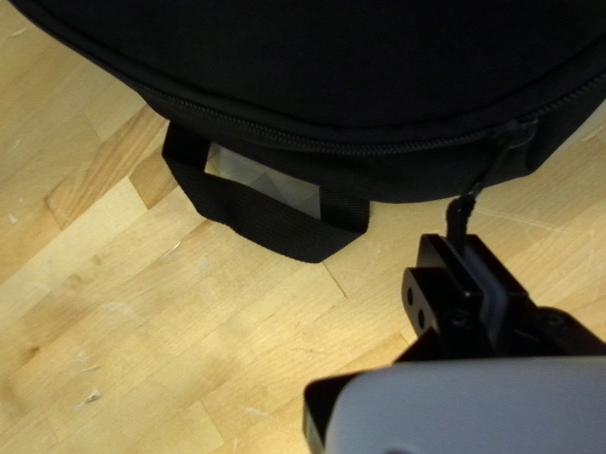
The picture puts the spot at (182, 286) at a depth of 26.0 cm.
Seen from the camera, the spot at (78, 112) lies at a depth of 28.5 cm.
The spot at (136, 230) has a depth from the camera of 27.0 cm.
